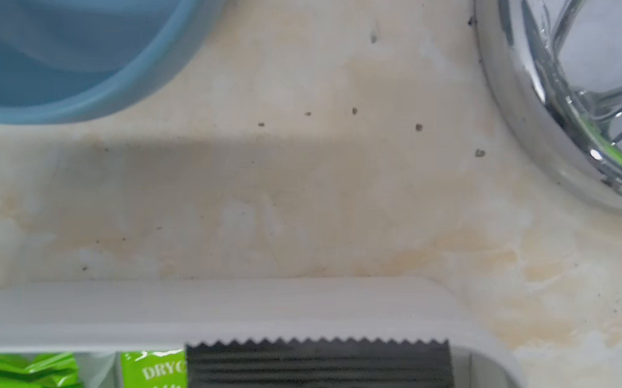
Measured from the camera, the spot at pixel 51,267 is 16.1 centimeters away.
Judging by eye, the spot at pixel 546,279 is 14.3 centimeters from the camera.
The direct distance between the spot at pixel 546,279 and the spot at pixel 353,84 works out to 9.5 centimeters.
The camera sees the spot at pixel 146,259 at a depth of 15.6 centimeters.
distance from the spot at pixel 386,101 to the spot at pixel 488,141 is roughly 3.8 centimeters
